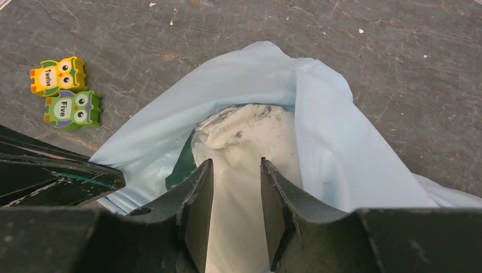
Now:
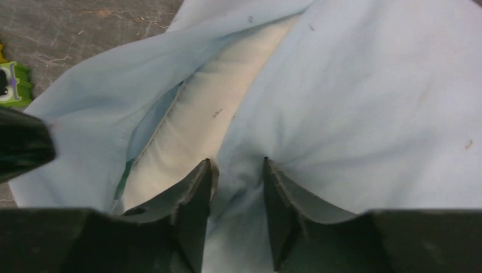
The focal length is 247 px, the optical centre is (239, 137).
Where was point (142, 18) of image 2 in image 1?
[200, 65]
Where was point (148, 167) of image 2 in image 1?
hidden
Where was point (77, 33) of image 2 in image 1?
[144, 71]
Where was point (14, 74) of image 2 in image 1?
[90, 102]
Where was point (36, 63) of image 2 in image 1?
[108, 92]
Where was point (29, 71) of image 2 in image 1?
[101, 98]
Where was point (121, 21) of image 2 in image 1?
[182, 66]
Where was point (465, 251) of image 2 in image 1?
on the gripper
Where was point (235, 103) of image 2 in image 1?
hidden
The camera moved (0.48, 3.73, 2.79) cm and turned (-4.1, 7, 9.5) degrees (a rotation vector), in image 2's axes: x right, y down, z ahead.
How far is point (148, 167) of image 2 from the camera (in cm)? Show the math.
Match in image 1: hidden, so can't triangulate
Depth ≈ 18.1 cm
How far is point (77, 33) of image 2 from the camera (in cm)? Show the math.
Match in image 1: (144, 71)
Lens distortion: small
With the camera's turn undone = (144, 71) rotated by (4.1, -7, -9.5) degrees = (93, 68)
Shift in y = 68 − 33 = 35 px
Pixels from centre = 68 − 137 = -69 px
Depth = (focal length × move down − pixels from centre × move ahead) / shift = (247 × 3.73 − (-69) × 2.79) / 35 = (921.31 − (-192.51)) / 35 = 1113.82 / 35 = 31.8 cm
